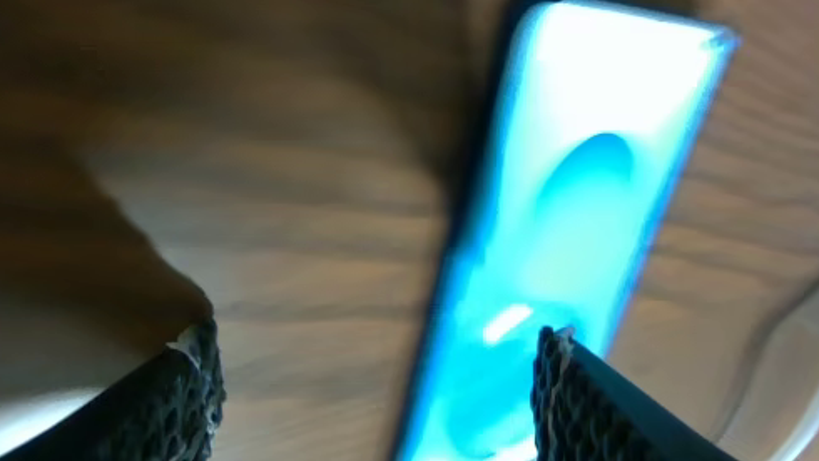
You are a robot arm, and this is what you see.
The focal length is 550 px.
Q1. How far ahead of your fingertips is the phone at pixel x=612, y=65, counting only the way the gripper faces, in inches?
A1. Something like 1.7 inches.

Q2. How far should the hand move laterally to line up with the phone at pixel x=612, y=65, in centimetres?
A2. Should be 5.0 centimetres to the right.

